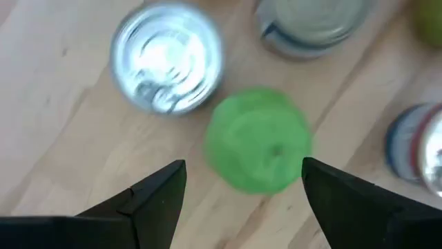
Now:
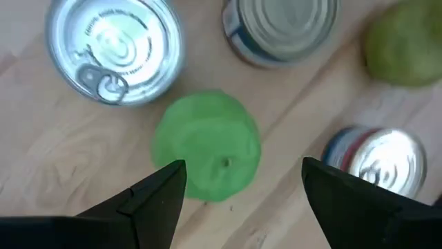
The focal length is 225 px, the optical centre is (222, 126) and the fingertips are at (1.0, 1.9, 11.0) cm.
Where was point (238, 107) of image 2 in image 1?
[283, 98]
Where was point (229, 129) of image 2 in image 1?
[275, 119]
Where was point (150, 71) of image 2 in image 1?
[195, 80]
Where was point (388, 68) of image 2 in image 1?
out of view
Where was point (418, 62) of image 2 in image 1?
out of view
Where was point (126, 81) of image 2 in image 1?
[175, 91]
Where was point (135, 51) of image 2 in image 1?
[180, 64]
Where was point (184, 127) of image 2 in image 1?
[232, 123]
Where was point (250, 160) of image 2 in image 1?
[302, 145]
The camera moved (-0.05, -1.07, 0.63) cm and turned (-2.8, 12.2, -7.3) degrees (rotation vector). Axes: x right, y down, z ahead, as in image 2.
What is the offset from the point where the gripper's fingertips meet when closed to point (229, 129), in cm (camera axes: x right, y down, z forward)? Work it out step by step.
Same point in image 1: (275, 119)
Lens distortion: small
Corrected for the turn = (275, 119) rotated by (2.8, -12.2, 7.3) degrees = (227, 112)
Parallax in y = 112 - 129 = -17 px
Pixels from centre = 112 - 126 = -14 px
Depth = (focal length * move down - pixels from centre * move ahead) / parallax = (225 * (-1.07) - (-14) * 0.63) / (-17) = (-240.75 - (-8.82)) / (-17) = -231.93 / (-17) = 13.6 cm
Right of the camera = (x - centre x) * depth / focal length = (229 - 222) * 13.6 / 225 = 0.4 cm
Down from the camera = (y - centre y) * depth / focal length = (129 - 126) * 13.6 / 225 = 0.2 cm
Offset = (right, down, depth) - fingertips = (0.4, 0.2, 13.6) - (1.0, 1.9, 11.0) = (-0.6, -1.7, 2.6) cm
Is that point where the fingertips would close? no
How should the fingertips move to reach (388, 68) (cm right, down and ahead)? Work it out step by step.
Same point in image 1: out of view, so can't triangulate
Depth: about 19.9 cm
Right of the camera: about 14.9 cm
Down from the camera: about -5.3 cm
Offset = (right, down, depth) - fingertips = (14.9, -5.3, 19.9) - (1.0, 1.9, 11.0) = (13.9, -7.2, 8.9) cm
Is that point where the fingertips would close? no
